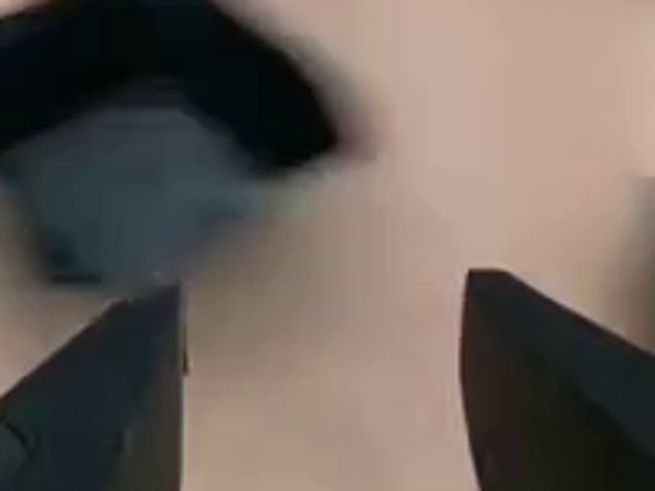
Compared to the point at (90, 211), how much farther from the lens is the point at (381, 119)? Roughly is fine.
about 4 cm
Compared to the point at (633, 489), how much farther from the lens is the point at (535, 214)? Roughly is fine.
about 21 cm
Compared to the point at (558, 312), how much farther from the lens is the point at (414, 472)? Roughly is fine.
about 14 cm
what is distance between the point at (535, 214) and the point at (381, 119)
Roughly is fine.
about 5 cm
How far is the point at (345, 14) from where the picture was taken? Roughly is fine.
about 32 cm
